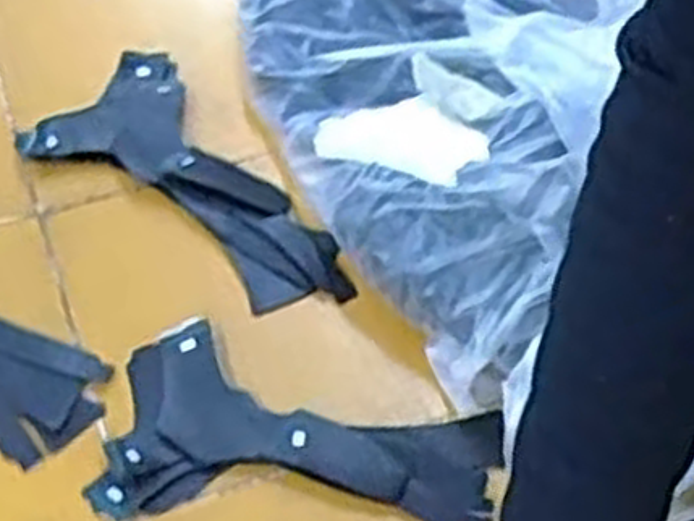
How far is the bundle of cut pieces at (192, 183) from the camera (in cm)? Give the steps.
Edges: (123, 53), (346, 302)
Actual span ≈ 19.2 cm
Span in pixels = √((346 − 123)² + (302 − 53)²) = 334 px
Focal length ≈ 1180 px
Distance = focal length × actual span ÷ span in pixels = 1180 × 19.2 ÷ 334 = 67.8 cm
